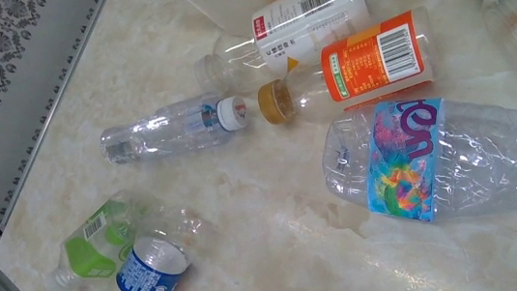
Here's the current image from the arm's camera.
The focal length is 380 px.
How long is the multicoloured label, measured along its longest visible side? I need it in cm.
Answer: 8.4 cm.
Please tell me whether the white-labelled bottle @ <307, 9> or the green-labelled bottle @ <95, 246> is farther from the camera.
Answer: The green-labelled bottle.
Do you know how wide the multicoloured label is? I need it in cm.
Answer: 4.7 cm.
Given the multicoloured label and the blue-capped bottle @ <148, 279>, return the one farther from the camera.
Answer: The blue-capped bottle.
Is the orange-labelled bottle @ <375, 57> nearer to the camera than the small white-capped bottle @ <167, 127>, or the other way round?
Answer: The orange-labelled bottle.
